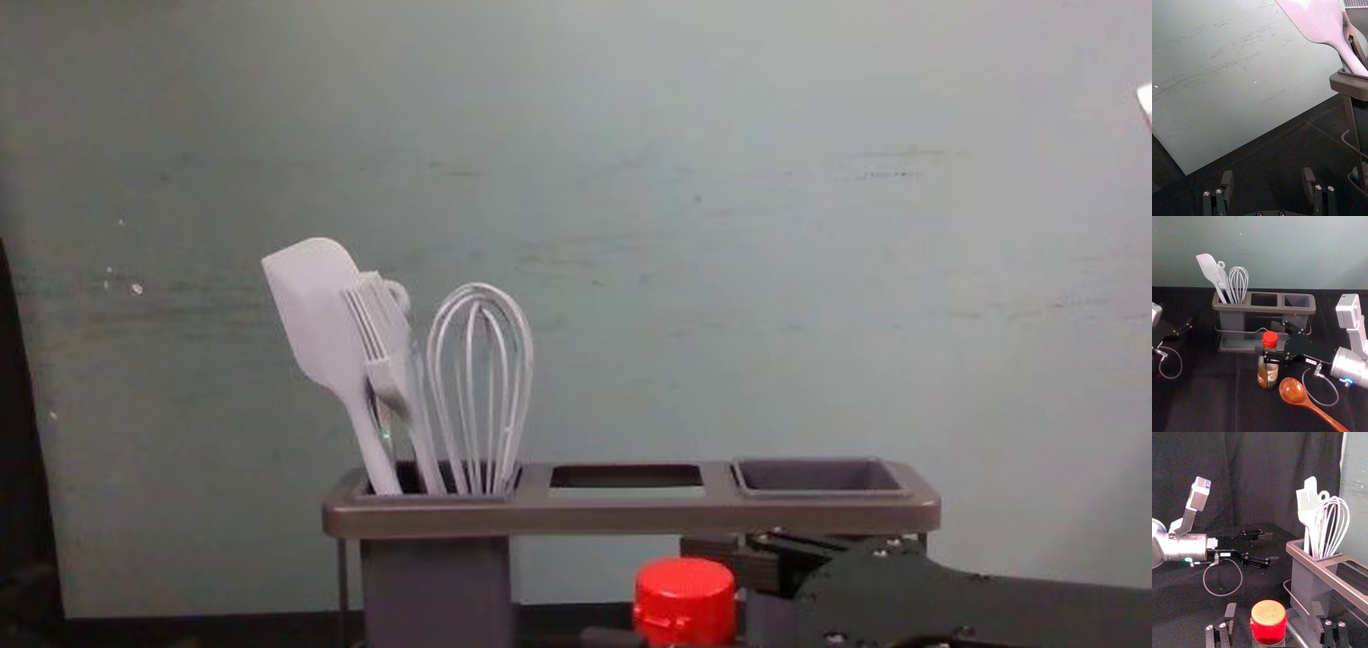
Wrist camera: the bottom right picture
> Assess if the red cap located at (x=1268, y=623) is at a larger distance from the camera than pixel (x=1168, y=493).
No.
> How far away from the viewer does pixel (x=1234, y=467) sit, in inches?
About 30.4in.
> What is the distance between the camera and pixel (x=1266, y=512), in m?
About 0.898m.
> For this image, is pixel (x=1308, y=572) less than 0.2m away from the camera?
No.
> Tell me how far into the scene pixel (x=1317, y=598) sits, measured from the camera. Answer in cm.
About 28.7cm.
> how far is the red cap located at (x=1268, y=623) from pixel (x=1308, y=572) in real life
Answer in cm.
About 14.7cm.
